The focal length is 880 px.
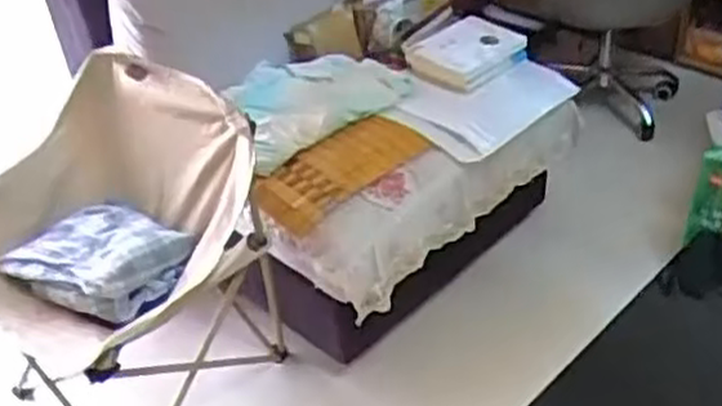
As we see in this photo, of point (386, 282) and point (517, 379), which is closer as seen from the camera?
point (386, 282)

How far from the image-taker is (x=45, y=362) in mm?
1684

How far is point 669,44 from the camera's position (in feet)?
9.112

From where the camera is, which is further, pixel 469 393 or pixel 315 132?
pixel 469 393

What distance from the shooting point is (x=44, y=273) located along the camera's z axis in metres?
1.683

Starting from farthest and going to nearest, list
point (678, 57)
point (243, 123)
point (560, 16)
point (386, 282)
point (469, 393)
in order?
point (678, 57)
point (560, 16)
point (469, 393)
point (386, 282)
point (243, 123)

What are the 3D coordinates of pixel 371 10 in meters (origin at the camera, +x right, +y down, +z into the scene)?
(0.027, -0.456, 2.116)

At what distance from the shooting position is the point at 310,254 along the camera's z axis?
1732mm

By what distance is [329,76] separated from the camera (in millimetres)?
2020

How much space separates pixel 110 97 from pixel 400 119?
0.603 m

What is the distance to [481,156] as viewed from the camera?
1.828 m

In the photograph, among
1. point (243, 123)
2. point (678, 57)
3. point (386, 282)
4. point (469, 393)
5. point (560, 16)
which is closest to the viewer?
point (243, 123)

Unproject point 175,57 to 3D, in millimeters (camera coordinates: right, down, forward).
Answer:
(-478, -376, 2309)

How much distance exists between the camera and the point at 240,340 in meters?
1.933

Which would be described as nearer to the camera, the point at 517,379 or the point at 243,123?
the point at 243,123

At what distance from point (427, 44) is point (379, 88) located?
0.171 metres

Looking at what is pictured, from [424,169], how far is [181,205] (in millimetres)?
518

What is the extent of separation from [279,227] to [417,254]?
29.7 cm

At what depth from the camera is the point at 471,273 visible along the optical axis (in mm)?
2092

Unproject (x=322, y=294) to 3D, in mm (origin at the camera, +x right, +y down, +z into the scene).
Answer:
(-77, 185, 1775)

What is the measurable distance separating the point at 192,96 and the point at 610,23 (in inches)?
52.46

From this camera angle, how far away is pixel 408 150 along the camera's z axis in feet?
6.071

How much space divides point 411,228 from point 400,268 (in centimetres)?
9.3
